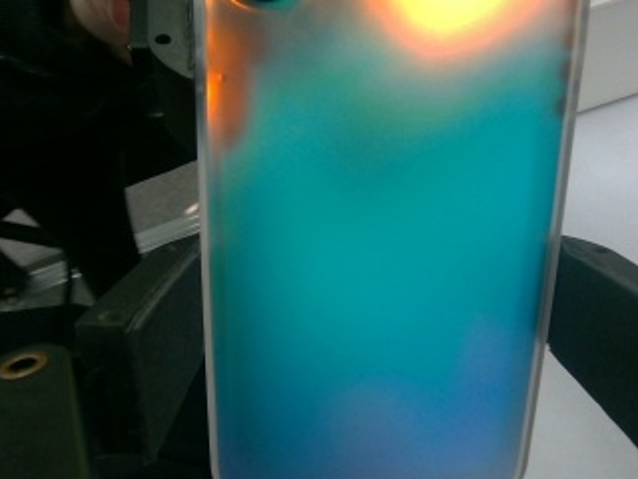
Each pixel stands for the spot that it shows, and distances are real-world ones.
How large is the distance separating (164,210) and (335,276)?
169.5cm

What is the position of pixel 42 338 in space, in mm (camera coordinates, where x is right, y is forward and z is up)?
(-211, 337, -75)

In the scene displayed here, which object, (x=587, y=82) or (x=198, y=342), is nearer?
(x=198, y=342)

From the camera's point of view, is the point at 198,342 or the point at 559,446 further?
the point at 559,446

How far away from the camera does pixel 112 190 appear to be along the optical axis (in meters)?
0.43

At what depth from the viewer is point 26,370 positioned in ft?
0.21

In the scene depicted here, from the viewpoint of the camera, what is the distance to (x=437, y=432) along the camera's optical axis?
80mm

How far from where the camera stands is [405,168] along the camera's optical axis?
7.7 centimetres

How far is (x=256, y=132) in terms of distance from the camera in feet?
0.25

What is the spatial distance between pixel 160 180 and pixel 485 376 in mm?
1869

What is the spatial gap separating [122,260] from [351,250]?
1.502 feet

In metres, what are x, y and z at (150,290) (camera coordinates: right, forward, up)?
(-0.028, 0.072, -0.008)

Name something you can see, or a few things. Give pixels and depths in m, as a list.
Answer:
- phone case [383,250]: 0.079 m

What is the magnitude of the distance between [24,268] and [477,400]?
1820mm

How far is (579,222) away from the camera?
28.1 centimetres

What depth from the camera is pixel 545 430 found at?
20.6 centimetres

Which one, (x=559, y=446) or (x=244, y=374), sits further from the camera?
(x=559, y=446)

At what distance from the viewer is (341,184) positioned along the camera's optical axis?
7.7cm
